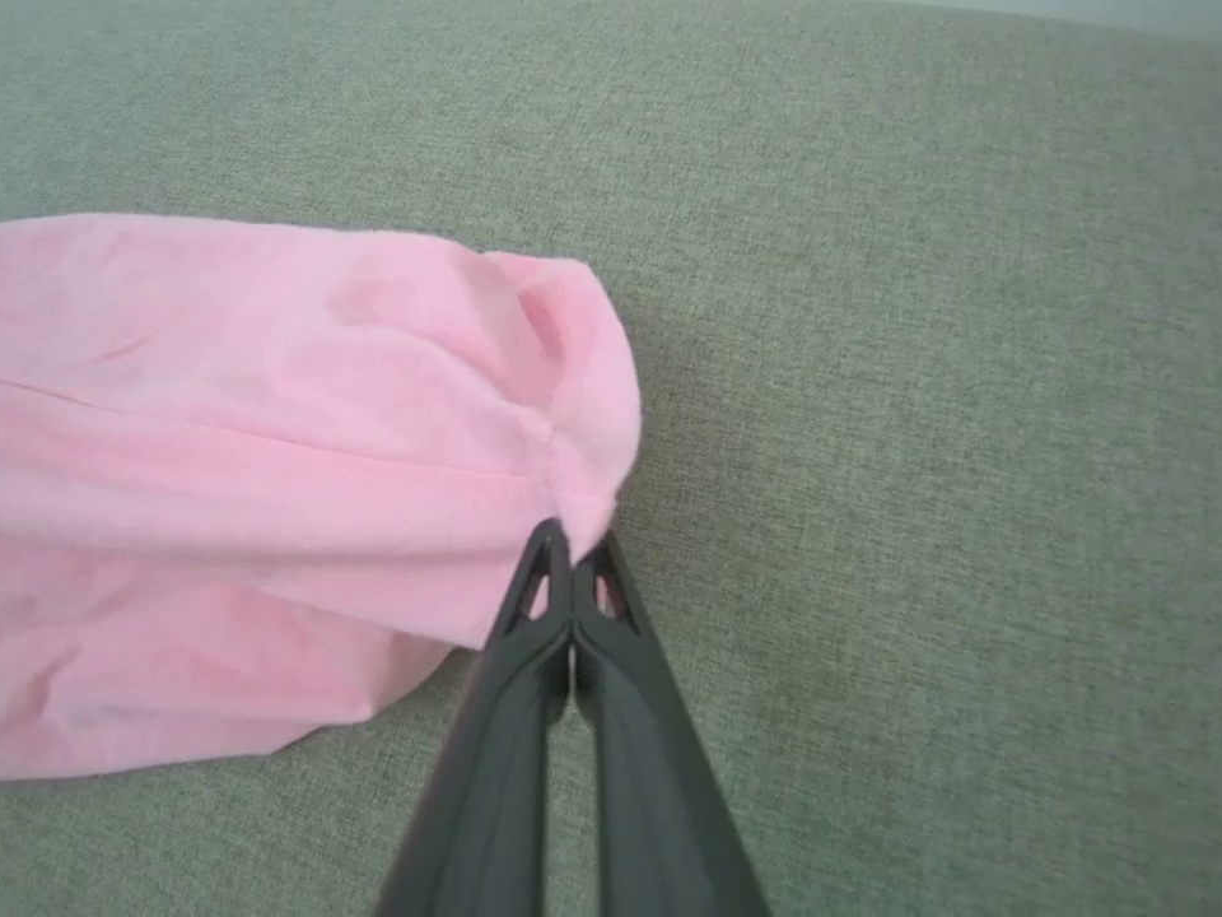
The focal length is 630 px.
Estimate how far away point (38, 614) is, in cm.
16.5
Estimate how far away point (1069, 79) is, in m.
0.23
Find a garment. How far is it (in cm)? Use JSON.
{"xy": [143, 420], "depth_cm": 15.0}
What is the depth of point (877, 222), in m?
0.20
